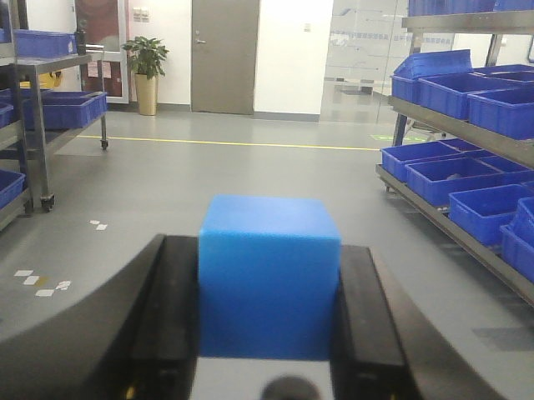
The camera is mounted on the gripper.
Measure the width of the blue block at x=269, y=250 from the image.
1.3 inches.
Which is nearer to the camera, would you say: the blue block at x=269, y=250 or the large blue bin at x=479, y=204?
The blue block.
